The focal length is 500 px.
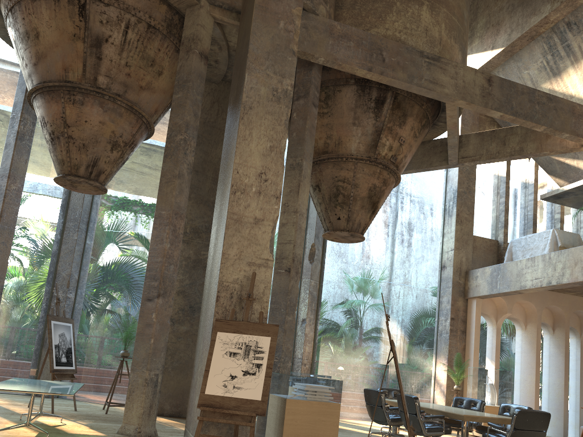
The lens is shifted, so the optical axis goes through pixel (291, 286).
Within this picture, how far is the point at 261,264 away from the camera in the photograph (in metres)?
5.85

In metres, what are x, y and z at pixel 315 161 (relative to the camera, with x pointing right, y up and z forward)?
(0.44, 2.29, 9.19)

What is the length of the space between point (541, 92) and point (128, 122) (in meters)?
7.08

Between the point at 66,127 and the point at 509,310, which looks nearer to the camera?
the point at 66,127

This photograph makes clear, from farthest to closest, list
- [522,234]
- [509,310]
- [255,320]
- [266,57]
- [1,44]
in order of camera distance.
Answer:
1. [522,234]
2. [1,44]
3. [509,310]
4. [266,57]
5. [255,320]

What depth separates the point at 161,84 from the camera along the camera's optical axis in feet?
26.7

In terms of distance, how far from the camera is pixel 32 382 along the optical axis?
6.73 meters

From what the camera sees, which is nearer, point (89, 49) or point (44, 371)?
point (89, 49)

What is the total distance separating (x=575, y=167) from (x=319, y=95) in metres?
8.00

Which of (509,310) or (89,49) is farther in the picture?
(509,310)

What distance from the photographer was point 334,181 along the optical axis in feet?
29.8

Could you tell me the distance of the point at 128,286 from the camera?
126ft

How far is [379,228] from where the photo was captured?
55413 mm

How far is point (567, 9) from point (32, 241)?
117ft

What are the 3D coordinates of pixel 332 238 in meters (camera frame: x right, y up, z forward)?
(0.81, 0.93, 9.78)

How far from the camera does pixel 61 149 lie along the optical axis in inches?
306

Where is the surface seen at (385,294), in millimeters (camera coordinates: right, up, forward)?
(9704, -865, 51842)

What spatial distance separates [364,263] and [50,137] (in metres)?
47.1

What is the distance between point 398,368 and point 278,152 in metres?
2.93

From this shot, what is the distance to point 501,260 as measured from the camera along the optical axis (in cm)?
1337

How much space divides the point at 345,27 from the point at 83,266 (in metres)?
32.0

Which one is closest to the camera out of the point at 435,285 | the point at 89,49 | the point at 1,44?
the point at 89,49

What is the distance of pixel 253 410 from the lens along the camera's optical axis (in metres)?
4.90
